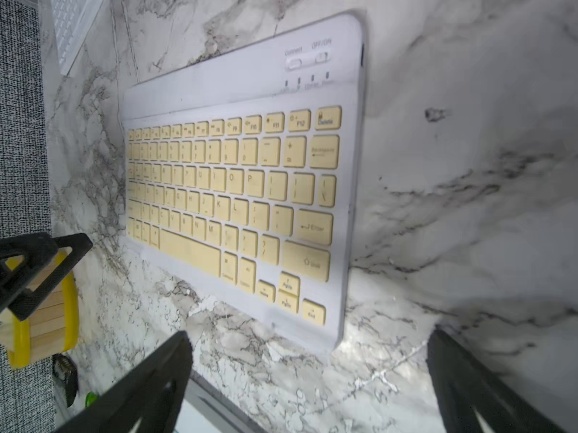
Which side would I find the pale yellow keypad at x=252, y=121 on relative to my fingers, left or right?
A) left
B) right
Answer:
A
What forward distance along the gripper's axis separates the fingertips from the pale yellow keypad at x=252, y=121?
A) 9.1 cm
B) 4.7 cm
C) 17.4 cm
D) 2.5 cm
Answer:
A
